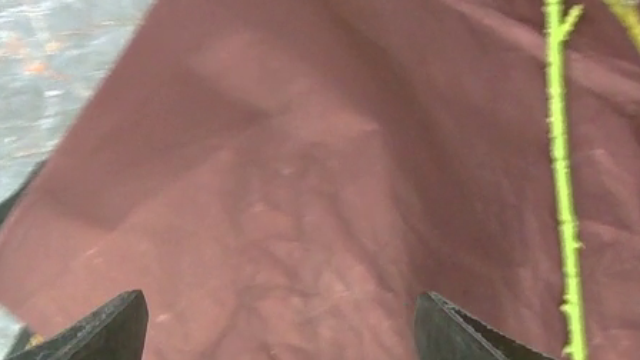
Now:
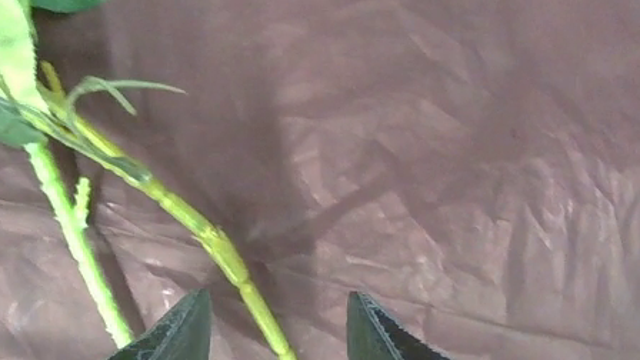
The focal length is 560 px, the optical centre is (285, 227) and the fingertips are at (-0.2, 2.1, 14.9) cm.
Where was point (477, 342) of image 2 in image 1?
out of view
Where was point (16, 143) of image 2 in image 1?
out of view
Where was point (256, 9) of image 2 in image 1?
out of view
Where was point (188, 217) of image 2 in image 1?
out of view
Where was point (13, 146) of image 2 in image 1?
out of view
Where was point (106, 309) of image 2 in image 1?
[555, 101]
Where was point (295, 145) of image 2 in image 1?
out of view
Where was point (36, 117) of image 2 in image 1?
out of view
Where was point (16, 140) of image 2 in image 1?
out of view
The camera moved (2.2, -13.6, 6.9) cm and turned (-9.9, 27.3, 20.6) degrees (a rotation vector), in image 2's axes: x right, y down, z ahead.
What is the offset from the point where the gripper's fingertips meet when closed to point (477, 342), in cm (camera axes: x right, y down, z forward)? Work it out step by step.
Match in image 1: out of view, so can't triangulate
Depth ~ 20.4 cm
Right of the camera = (x - centre x) * depth / focal length = (477 - 285) * 20.4 / 560 = 7.0 cm
Down from the camera = (y - centre y) * depth / focal length = (342 - 227) * 20.4 / 560 = 4.2 cm
Offset = (right, down, depth) - fingertips = (7.0, 4.2, 20.4) - (-0.2, 2.1, 14.9) = (7.2, 2.1, 5.5) cm
Between the fingers? no
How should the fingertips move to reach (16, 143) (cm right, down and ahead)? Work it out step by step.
Match in image 1: out of view, so can't triangulate
Depth ~ 15.6 cm
Right of the camera = (x - centre x) * depth / focal length = (16 - 285) * 15.6 / 560 = -7.5 cm
Down from the camera = (y - centre y) * depth / focal length = (143 - 227) * 15.6 / 560 = -2.3 cm
Offset = (right, down, depth) - fingertips = (-7.5, -2.3, 15.6) - (-0.2, 2.1, 14.9) = (-7.3, -4.4, 0.7) cm
Between the fingers? no
